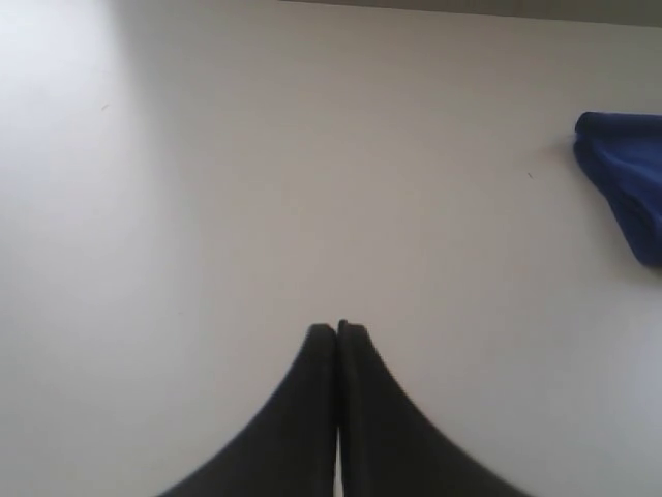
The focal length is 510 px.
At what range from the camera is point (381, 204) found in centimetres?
36.7

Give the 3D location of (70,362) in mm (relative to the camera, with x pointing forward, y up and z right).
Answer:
(256, -68, -128)

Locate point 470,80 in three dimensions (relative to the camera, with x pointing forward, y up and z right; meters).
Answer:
(0.530, 0.150, 0.146)

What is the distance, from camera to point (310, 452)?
6.8 centimetres

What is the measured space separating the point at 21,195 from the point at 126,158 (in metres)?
0.075

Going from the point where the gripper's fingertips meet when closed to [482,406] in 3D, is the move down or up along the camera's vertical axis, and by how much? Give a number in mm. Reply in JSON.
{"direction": "down", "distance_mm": 56}

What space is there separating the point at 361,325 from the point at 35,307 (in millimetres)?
179

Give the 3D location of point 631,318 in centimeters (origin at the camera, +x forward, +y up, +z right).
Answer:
(29.8, -5.4, 17.5)

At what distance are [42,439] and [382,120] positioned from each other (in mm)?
347

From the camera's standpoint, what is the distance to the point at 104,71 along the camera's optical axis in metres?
0.505

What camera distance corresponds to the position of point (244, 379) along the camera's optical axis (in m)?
0.253

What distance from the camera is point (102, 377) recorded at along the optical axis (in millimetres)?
251

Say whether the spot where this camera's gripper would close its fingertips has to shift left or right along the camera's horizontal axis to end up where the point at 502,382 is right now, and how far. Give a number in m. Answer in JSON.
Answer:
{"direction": "right", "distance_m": 0.086}

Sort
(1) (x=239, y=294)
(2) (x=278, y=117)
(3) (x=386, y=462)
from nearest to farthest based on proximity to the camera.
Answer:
(3) (x=386, y=462) → (1) (x=239, y=294) → (2) (x=278, y=117)

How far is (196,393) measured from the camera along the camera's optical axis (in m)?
0.246

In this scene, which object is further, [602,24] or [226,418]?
[602,24]

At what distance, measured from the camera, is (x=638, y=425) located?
0.247 metres

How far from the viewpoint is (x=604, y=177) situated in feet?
1.276

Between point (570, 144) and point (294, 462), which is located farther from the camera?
point (570, 144)

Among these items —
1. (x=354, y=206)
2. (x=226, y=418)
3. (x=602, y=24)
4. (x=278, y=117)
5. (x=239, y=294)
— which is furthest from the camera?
(x=602, y=24)

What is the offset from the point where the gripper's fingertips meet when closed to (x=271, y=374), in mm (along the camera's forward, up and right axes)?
(137, -43, -31)

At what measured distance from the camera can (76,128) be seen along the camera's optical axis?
422 mm

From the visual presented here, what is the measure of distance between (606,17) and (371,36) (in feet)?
1.037

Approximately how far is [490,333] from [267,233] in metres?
0.151

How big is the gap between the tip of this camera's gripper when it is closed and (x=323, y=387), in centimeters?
3.3

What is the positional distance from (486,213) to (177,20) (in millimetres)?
458

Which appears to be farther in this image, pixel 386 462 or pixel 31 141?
pixel 31 141
